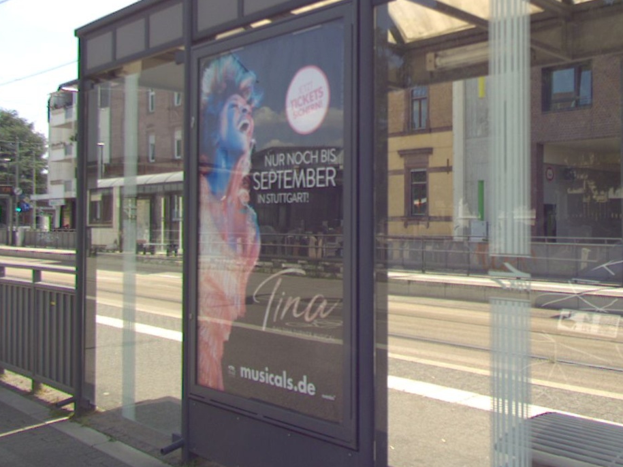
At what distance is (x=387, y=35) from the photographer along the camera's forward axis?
9.09 feet

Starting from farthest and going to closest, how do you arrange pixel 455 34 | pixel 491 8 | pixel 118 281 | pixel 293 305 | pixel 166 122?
pixel 166 122
pixel 118 281
pixel 293 305
pixel 455 34
pixel 491 8

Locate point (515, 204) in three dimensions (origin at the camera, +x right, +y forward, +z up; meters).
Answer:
(0.71, 2.29, 0.10)

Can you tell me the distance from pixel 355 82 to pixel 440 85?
45 cm

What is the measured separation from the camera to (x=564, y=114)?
2.13 meters

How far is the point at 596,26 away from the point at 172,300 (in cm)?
1218

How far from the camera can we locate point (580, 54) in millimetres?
3860

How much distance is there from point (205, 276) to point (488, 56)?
61.5 ft

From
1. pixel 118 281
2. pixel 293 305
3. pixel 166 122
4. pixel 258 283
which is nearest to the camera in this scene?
pixel 293 305

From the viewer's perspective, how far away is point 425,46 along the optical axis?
237 cm

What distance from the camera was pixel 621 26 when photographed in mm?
3670

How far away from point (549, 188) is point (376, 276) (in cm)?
1408

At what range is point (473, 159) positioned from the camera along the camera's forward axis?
94.7 inches

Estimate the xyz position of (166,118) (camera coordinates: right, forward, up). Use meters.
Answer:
(-9.50, 46.76, 7.57)

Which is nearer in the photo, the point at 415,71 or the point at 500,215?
the point at 500,215

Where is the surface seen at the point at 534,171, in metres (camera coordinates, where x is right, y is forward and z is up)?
(0.76, 2.23, 0.20)

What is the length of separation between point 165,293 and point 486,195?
15.0 meters

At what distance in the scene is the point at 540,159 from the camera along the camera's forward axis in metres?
2.23

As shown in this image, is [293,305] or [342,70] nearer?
[342,70]

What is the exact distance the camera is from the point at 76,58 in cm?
475

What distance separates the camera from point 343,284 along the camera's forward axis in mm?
16022

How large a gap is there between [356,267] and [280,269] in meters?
2.13
